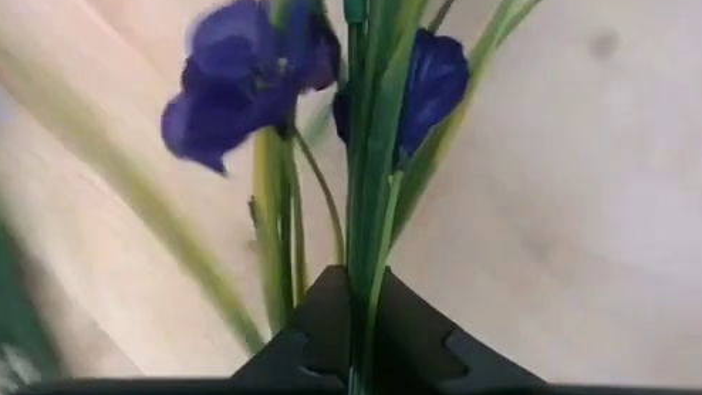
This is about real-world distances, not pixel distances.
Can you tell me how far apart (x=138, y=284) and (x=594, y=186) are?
0.566 ft

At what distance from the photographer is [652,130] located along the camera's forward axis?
15.0cm

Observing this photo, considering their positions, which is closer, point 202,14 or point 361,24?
point 361,24

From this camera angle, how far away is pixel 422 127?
0.10 m

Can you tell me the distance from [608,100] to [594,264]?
53 mm

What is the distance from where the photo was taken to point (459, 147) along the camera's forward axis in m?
0.16

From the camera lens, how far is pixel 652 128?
15.0cm

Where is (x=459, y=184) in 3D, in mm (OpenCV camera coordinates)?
(37, -5, 160)

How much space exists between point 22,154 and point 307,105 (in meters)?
0.13

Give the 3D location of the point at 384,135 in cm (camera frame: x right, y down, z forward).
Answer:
(0.6, -1.2, 9.3)

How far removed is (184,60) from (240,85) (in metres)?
0.09

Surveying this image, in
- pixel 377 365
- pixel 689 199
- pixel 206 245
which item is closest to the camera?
pixel 377 365

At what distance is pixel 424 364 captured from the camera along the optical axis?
63mm

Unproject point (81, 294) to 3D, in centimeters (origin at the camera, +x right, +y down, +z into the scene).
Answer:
(-11.5, 4.2, 18.6)

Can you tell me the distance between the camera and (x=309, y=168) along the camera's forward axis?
167 mm

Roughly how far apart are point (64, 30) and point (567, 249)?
207 millimetres

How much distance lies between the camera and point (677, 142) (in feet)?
0.49

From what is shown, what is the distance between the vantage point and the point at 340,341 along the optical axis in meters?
0.07

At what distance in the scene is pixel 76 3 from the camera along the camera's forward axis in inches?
6.92

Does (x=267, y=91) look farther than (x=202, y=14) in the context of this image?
No

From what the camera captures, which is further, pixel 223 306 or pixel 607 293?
pixel 223 306

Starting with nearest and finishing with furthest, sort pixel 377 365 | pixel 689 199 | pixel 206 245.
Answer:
pixel 377 365, pixel 689 199, pixel 206 245
